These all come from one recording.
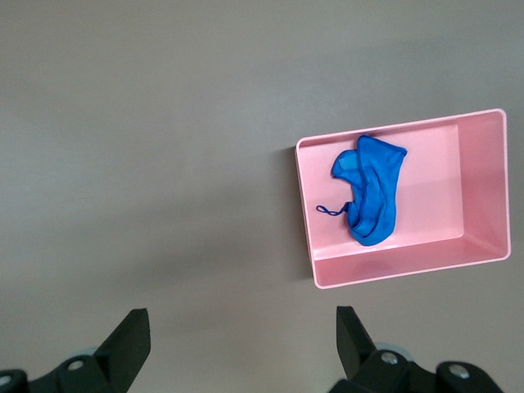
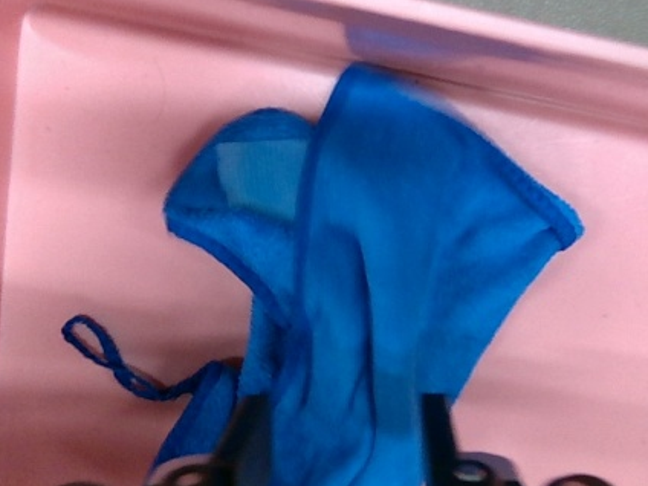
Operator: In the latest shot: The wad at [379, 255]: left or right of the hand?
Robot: right
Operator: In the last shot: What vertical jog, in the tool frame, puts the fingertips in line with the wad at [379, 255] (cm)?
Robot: up by 4.3
